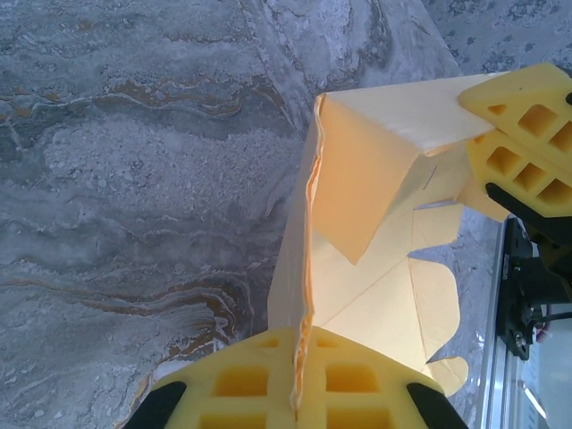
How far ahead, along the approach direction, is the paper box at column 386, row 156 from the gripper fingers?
4.3 cm
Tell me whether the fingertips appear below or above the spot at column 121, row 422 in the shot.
above
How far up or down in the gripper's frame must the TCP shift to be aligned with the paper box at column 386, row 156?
3.9 cm up
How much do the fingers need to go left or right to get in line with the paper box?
3.0 cm to the right
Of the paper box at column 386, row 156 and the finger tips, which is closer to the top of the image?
the paper box at column 386, row 156
